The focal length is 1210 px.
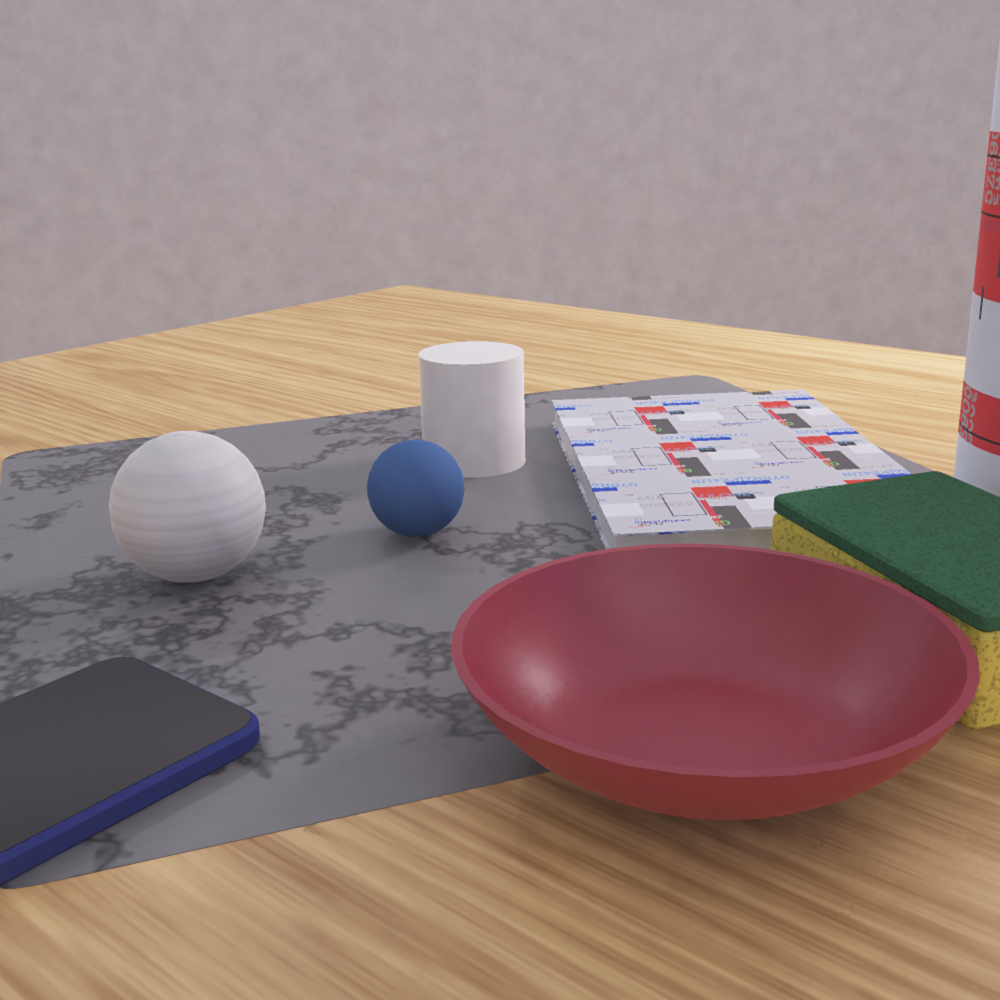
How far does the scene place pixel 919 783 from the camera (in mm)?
318

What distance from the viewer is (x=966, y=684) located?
0.978 feet

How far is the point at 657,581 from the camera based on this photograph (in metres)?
0.387

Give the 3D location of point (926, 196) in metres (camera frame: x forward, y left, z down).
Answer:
(3.630, -1.283, -0.913)

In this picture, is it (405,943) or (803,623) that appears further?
(803,623)

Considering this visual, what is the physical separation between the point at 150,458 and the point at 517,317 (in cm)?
54.6

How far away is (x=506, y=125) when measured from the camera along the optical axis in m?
3.323

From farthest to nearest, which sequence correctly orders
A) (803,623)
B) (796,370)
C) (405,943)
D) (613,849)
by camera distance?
(796,370), (803,623), (613,849), (405,943)

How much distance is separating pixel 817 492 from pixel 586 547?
0.098 meters

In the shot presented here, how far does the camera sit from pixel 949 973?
251mm

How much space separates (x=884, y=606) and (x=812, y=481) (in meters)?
0.161

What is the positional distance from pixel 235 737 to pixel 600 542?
0.196 metres

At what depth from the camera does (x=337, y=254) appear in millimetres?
3346

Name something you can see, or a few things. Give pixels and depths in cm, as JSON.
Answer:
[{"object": "ball", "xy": [187, 506], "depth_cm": 42.5}, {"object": "cylinder", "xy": [475, 404], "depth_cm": 55.7}]

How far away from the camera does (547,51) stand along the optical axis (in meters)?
3.281

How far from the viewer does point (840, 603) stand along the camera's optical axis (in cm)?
36.6

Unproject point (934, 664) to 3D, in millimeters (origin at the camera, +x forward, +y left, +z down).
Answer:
(326, -118, 44)

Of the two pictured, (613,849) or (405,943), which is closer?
(405,943)
